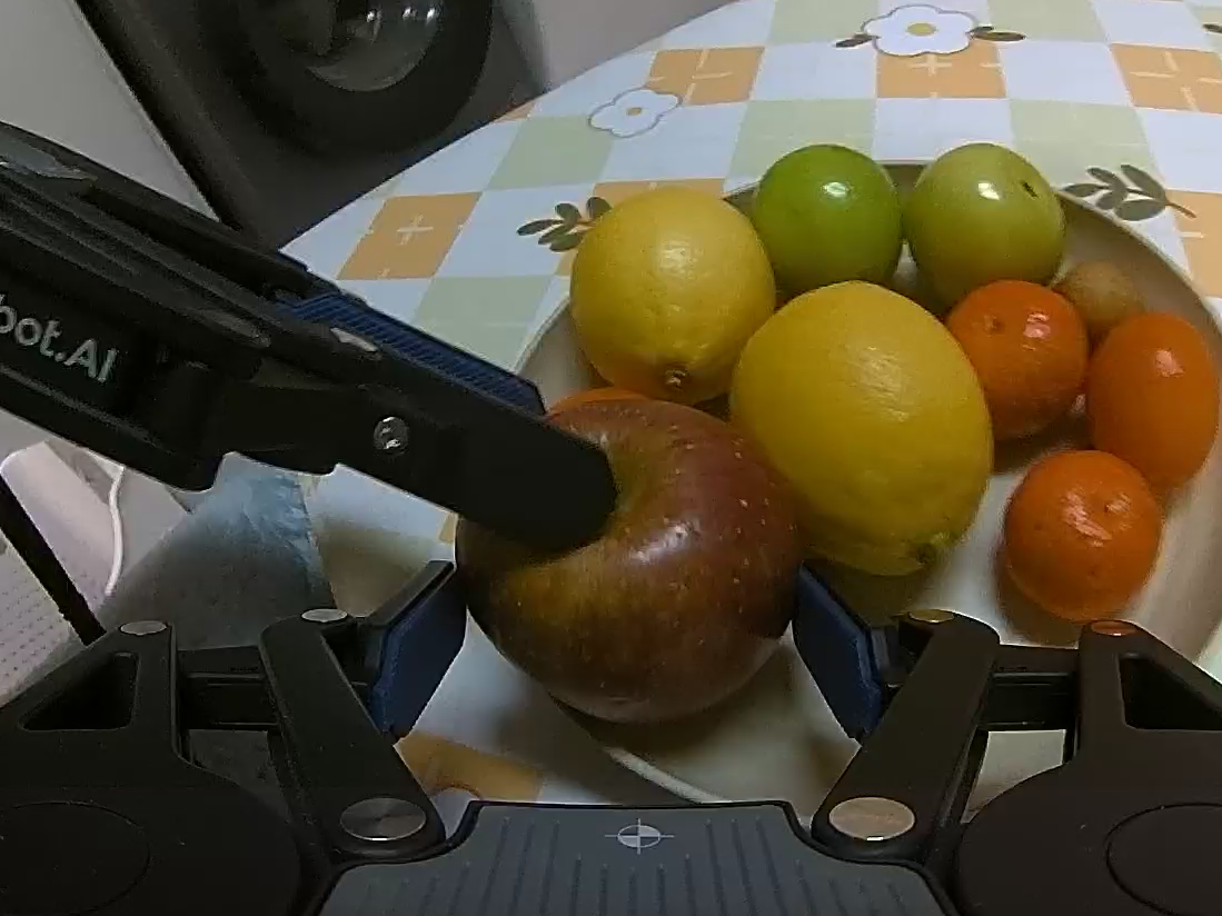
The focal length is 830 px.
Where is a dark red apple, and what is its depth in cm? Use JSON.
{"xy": [645, 625], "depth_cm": 12.0}
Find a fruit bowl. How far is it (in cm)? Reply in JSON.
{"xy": [775, 740], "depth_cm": 16.5}
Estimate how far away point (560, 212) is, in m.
0.326
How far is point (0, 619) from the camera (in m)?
0.559
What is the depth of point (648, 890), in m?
0.049
